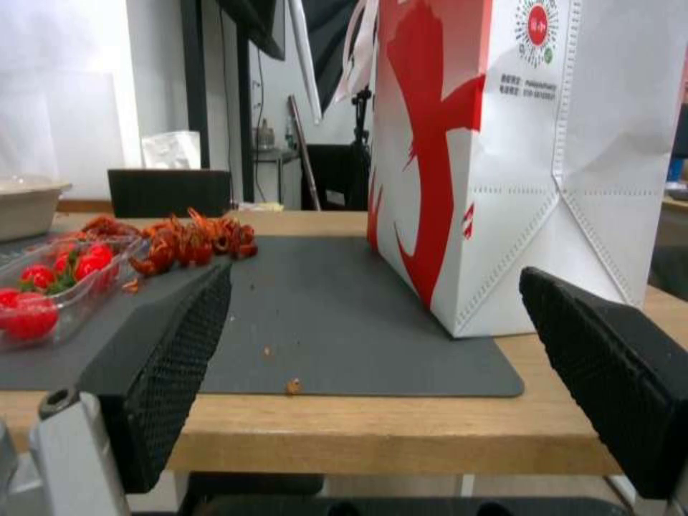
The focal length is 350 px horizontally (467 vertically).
Comparing the takeout bag near (516, 158) and the surface at (357, 307), the more distant object is the surface at (357, 307).
Straight-line distance, the surface at (357, 307) to the takeout bag near (516, 158): 17.5 centimeters.
The surface at (484, 23) and the surface at (106, 388) differ in depth, and the closer of them is the surface at (106, 388).
A straight line from the surface at (106, 388) to the surface at (497, 405) would be 21.9 centimeters long.
From the camera's viewpoint, the closer of the surface at (203, 242) and the surface at (342, 343) is the surface at (342, 343).
The surface at (497, 405) is at a depth of 22.3 centimeters.
